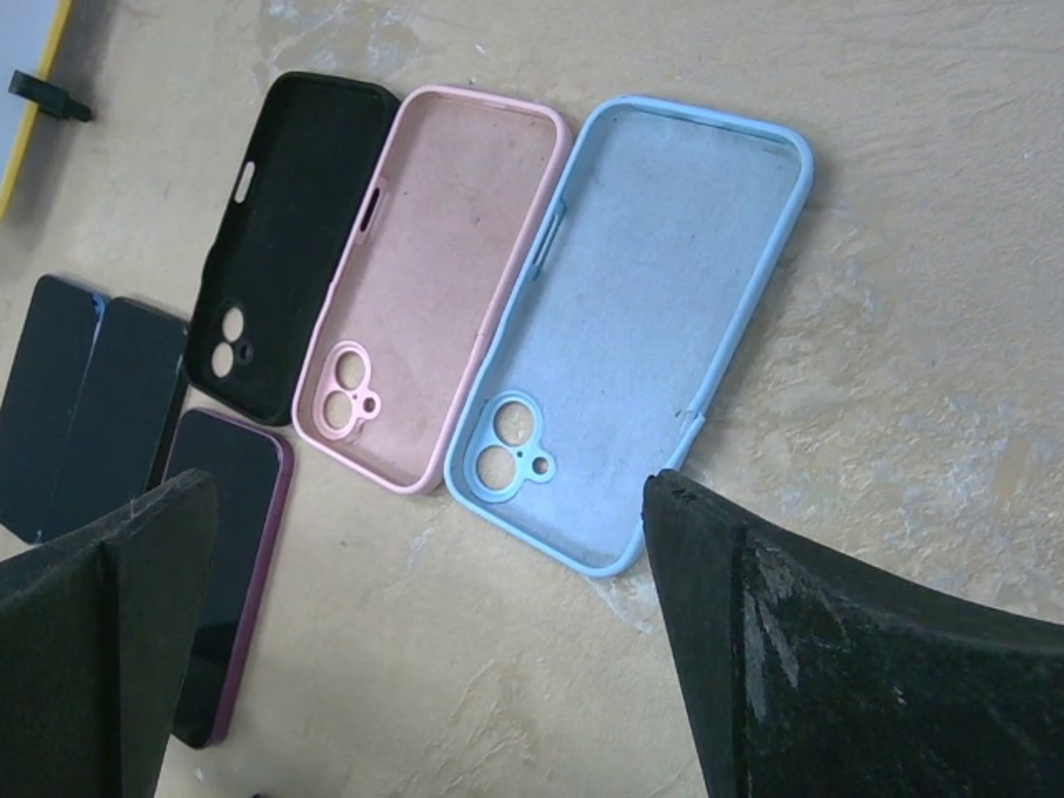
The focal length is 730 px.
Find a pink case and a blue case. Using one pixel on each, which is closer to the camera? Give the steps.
Pink case: at (479, 145), depth ≈ 27.6 cm
Blue case: at (685, 178), depth ≈ 23.4 cm
Depths: 23.4 < 27.6
Answer: blue case
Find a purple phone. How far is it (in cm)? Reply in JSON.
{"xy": [230, 449], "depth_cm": 32.9}
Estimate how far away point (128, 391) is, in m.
0.368
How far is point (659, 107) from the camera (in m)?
0.233
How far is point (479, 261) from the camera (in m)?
0.272
